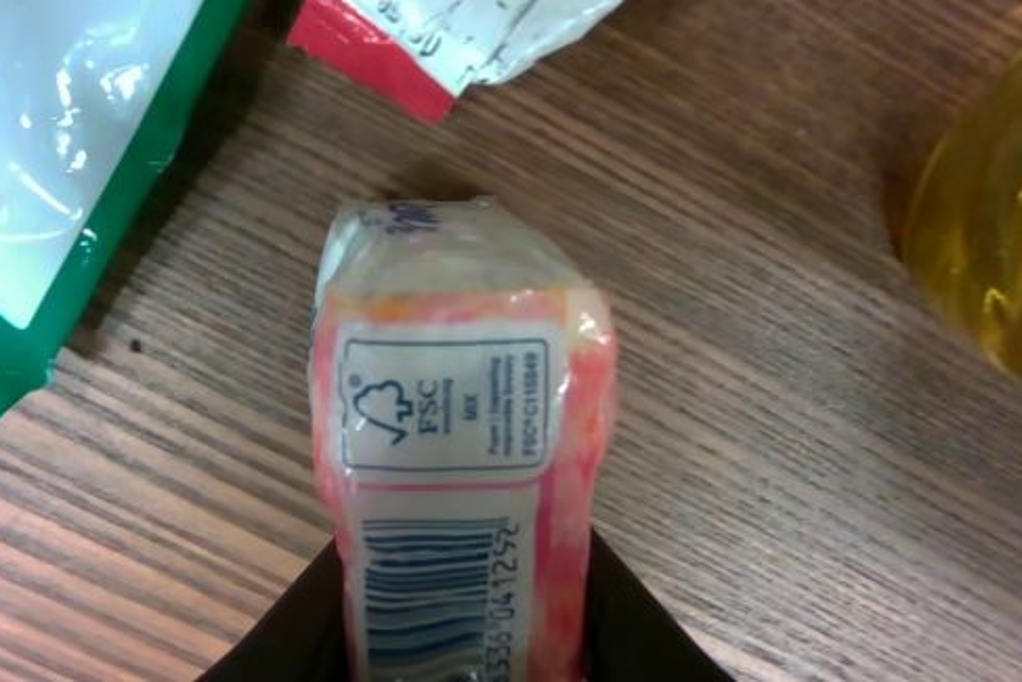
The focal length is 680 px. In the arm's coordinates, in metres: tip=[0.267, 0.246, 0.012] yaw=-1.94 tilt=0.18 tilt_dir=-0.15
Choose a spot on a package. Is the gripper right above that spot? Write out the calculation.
Package: pixel (464, 338)
Spot straight below the gripper: (474, 471)
Error right in the image ≈ 0.001 m
Error up in the image ≈ 0.040 m
Image right, in the arm's axes = (cos(yaw), sin(yaw)) = (cos(-1.94), sin(-1.94)) = (-0.361, -0.933)
Image up, in the arm's axes = (-sin(yaw), cos(yaw)) = (0.933, -0.361)
Move = error right · image right + error up · image up = 0.001 · (-0.361, -0.933) + 0.040 · (0.933, -0.361) = (0.037, -0.015) m
Target = tip + move = (0.267, 0.246) + (0.037, -0.015) = (0.304, 0.231) m
Distance to move = √(0.037² + (-0.015)²) = 0.040 m
Lined up (within 0.02 m)? 0.040 ≥ 0.02, so no
